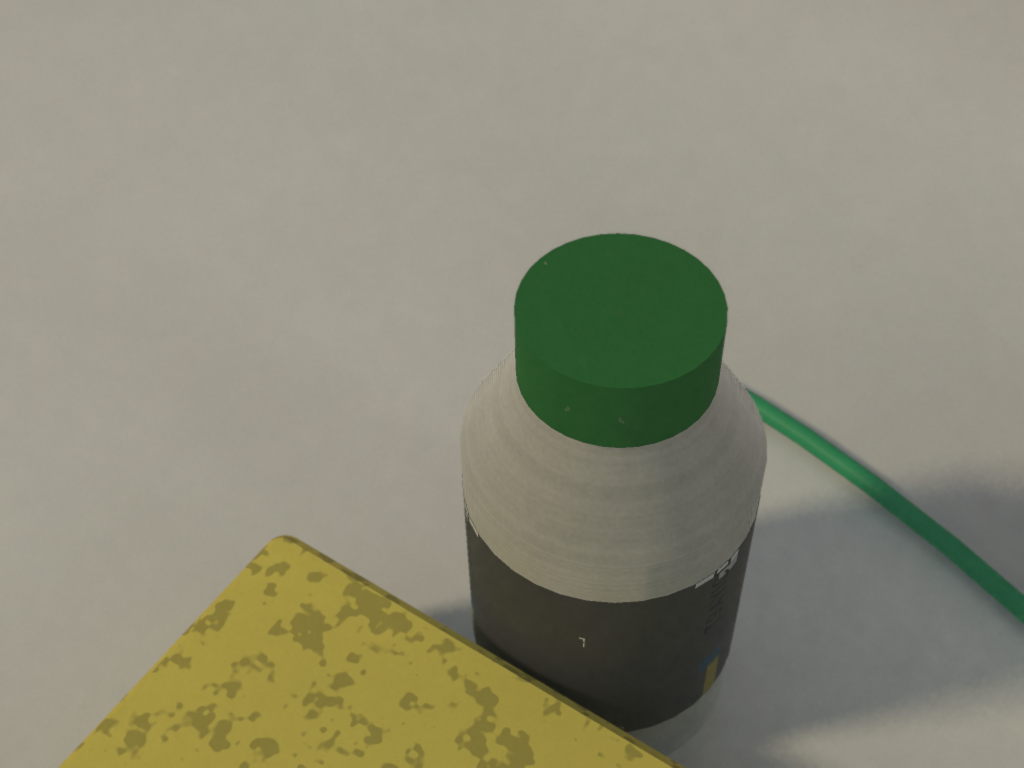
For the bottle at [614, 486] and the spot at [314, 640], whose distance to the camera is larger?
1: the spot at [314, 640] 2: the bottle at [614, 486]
1
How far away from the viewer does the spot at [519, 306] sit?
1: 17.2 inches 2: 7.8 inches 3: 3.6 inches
2
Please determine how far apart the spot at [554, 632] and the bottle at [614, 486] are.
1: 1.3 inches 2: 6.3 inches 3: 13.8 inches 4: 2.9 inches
1
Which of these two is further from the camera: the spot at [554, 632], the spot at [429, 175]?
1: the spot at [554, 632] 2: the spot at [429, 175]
2
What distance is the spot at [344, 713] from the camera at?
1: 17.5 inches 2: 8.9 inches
2
